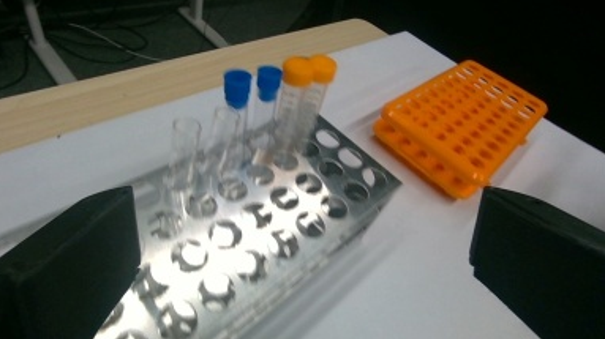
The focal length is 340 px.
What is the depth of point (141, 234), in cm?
17.9
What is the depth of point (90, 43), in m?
1.520
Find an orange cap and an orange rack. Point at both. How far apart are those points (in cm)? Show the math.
Orange cap: at (297, 68), depth ≈ 21.9 cm
Orange rack: at (458, 123), depth ≈ 38.0 cm
Difference across the image ≈ 19.2 cm
Depth difference = 38.0 − 21.9 = 16.1 cm
Straight-line distance = √(difference across the image² + depth difference²) = √(19.2² + 16.1²) = 25.1 cm
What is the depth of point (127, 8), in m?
1.762
